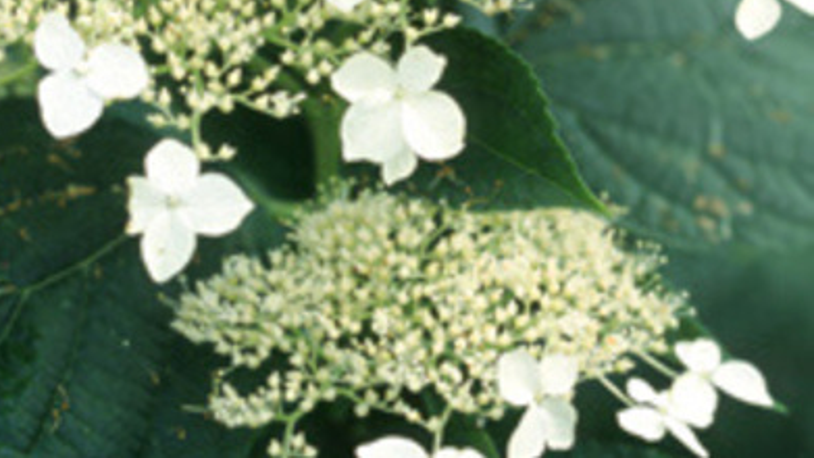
[request] Tell me how far into the scene the green leaf at (504, 132) sits, measured from the camera. A rough figure will do.
[reply] 41 centimetres
